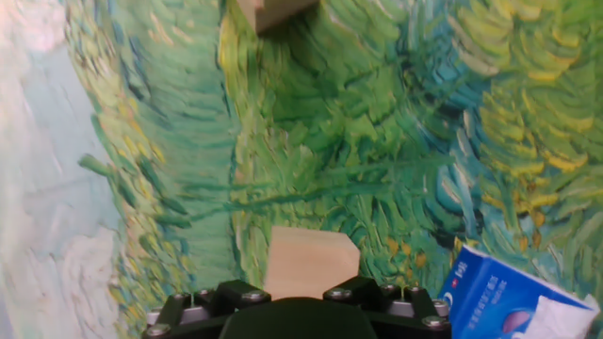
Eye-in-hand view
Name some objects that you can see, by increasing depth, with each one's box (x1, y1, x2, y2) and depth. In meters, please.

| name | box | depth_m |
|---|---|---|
| wooden block | [264, 226, 360, 299] | 0.279 |
| blue box | [438, 247, 591, 339] | 0.305 |

